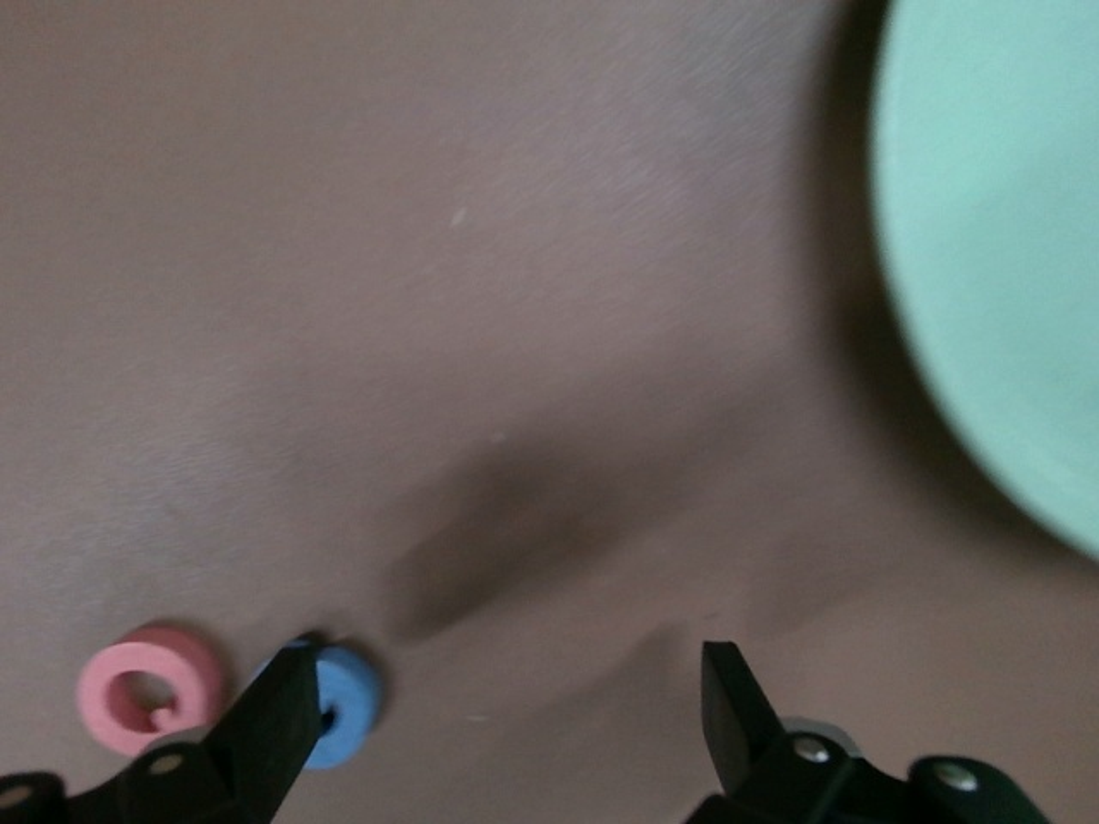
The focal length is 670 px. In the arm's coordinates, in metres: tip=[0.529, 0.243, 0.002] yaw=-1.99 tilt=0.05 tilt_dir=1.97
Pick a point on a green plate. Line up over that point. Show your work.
Green plate: pixel (986, 107)
Spot straight below the gripper: (511, 643)
Error right in the image ≈ 0.108 m
Error up in the image ≈ 0.127 m
Image right, in the arm's axes = (cos(yaw), sin(yaw)) = (cos(-1.99), sin(-1.99)) = (-0.407, -0.913)
Image up, in the arm's axes = (-sin(yaw), cos(yaw)) = (0.913, -0.407)
Move = error right * image right + error up * image up = 0.108 * (-0.407, -0.913) + 0.127 * (0.913, -0.407) = (0.072, -0.150) m
New position = tip + move = (0.529, 0.243) + (0.072, -0.150) = (0.601, 0.093) m
Distance to move = sqrt(0.072^2 + (-0.150)^2) = 0.166 m
Lined up to begin with (within 0.02 m)? 0.166 >= 0.02, so no
